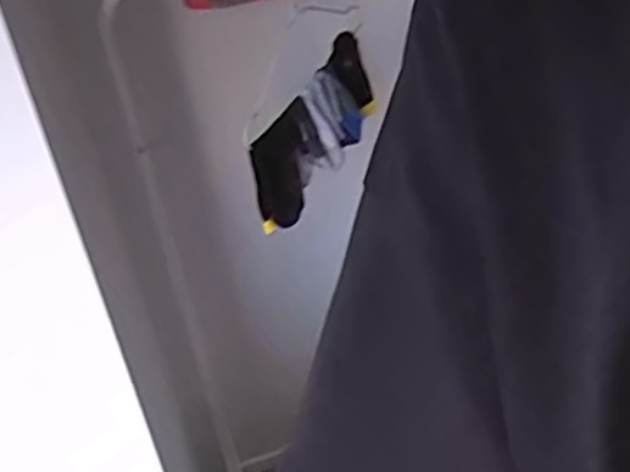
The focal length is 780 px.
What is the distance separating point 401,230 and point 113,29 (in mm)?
838

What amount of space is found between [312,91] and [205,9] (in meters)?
0.28

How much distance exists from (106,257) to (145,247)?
9.2cm

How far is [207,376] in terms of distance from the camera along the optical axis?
1.66 meters

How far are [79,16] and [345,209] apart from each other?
94.5 centimetres

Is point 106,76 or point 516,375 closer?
point 516,375

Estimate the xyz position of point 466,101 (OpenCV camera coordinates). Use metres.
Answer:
(0.046, -0.041, 0.233)

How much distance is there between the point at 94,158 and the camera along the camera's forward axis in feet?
3.80

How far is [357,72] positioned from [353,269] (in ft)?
3.20

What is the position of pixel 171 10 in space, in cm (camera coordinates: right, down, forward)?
(-22.2, -34.9, 121.2)

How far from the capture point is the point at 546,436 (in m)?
0.24

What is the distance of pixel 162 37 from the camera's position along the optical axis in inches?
47.17

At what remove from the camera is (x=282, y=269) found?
175.0 centimetres

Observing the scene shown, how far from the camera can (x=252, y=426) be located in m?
1.77

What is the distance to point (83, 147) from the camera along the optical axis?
115.7 cm

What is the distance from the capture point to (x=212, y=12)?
53.86 inches

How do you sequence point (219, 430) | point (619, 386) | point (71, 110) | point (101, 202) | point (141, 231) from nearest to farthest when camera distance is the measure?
point (619, 386), point (71, 110), point (101, 202), point (141, 231), point (219, 430)

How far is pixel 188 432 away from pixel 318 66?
844 mm

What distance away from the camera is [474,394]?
28.3cm

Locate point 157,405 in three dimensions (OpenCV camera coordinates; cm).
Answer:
(-31.3, 33.9, 156.5)

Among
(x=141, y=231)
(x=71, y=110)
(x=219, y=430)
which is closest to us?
(x=71, y=110)

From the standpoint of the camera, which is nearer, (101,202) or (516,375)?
(516,375)

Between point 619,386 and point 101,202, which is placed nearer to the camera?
point 619,386
